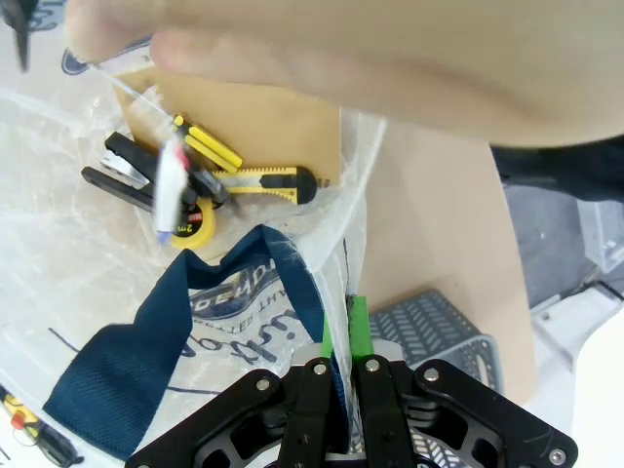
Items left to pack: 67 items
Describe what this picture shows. A black gripper with green tips holds the edge of a clear plastic bag with a navy strap, while a person's hand and arm reach in above a flat brown pack, a yellow and black cutter and other small stationery or tools.
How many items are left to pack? There are 67 items left to pack.
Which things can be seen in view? In view are a clear bag with a navy strap, a flat brown pack, a yellow and black cutter, a black stapler, a roll of yellow tape, a grey basket, a person's arm and a black gripper with green tips.
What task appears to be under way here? It looks like a clear bag is being held open while items are put in or taken out.
How far is the point at (263, 168) from me, looking through this camera? approximately 335 millimeters
